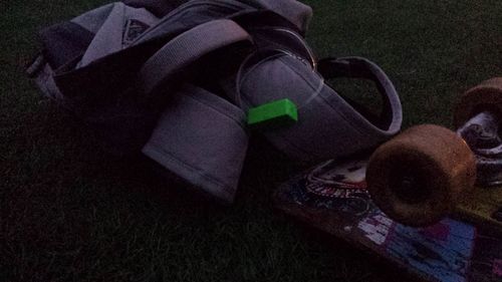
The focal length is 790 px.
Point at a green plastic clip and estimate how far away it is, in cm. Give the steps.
Location: (273, 114)
Endpoints: (248, 118), (297, 110)
Apparent size = sqrt((297 - 248)^2 + (118 - 110)^2) = 50 px
Real size: about 3.2 cm
Distance from the camera = focal length * real size / apparent size = 790 * 3.2 / 50 = 50.6 cm
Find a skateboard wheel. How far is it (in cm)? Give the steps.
Location: (421, 175)
Endpoints: (372, 198), (470, 150)
Apparent size = sqrt((470 - 372)^2 + (198 - 150)^2) = 109 px
Real size: about 6.0 cm
Distance from the camera = focal length * real size / apparent size = 790 * 6.0 / 109 = 43.5 cm
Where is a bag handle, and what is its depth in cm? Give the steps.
Location: (188, 51)
Endpoints: (137, 81), (237, 24)
Apparent size = sqrt((237 - 137)^2 + (81 - 24)^2) = 115 px
Real size: about 7.5 cm
Distance from the camera = focal length * real size / apparent size = 790 * 7.5 / 115 = 51.5 cm
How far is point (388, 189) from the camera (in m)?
0.454
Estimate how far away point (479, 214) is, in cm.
48.2
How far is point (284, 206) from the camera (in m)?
0.519
